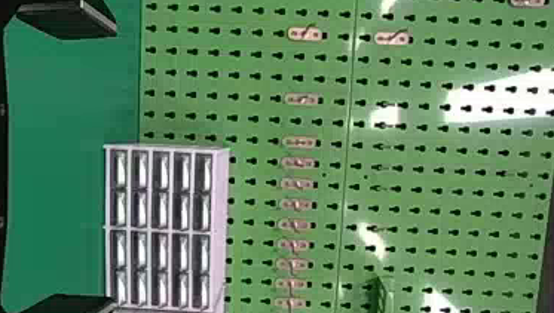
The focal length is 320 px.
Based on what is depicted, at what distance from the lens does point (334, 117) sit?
757 millimetres

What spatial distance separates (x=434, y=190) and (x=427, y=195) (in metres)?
0.040

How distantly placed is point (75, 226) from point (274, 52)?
0.538 m

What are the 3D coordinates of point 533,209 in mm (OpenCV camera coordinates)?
(618, 129, 763)

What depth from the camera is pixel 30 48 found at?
1.445ft

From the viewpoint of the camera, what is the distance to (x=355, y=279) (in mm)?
781

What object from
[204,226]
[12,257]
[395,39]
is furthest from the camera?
[395,39]

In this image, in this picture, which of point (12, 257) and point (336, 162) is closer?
point (12, 257)

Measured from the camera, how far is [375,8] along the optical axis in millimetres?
741

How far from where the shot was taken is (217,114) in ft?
2.491

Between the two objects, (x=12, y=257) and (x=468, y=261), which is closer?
(x=12, y=257)

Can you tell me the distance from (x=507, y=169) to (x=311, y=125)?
479 millimetres

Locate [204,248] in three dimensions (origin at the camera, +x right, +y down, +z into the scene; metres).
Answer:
(-0.142, 0.180, 0.619)

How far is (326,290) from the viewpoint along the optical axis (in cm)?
78.2

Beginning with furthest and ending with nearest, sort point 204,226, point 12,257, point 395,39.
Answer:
point 395,39, point 204,226, point 12,257

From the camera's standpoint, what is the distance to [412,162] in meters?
0.761

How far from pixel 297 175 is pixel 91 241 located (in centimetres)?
44.9

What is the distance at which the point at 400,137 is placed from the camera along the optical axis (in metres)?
0.758

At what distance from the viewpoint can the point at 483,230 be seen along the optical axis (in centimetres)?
76.8

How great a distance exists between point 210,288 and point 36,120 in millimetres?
415

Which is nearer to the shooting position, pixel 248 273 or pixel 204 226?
pixel 204 226

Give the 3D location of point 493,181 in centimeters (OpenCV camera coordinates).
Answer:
(51.8, 6.1, 76.1)

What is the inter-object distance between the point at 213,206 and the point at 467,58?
0.662m
